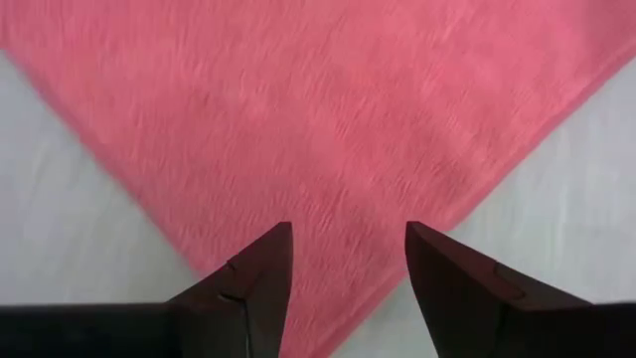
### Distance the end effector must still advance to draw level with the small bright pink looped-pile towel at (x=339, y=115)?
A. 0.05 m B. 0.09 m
A. 0.05 m

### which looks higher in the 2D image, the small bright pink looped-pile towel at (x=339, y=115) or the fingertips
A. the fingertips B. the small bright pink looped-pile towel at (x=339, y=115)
B. the small bright pink looped-pile towel at (x=339, y=115)

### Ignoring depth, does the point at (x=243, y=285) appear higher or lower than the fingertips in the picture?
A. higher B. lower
B. lower

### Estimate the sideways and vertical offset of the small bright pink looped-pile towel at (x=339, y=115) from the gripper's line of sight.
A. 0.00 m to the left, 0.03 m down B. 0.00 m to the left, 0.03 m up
B. 0.00 m to the left, 0.03 m up

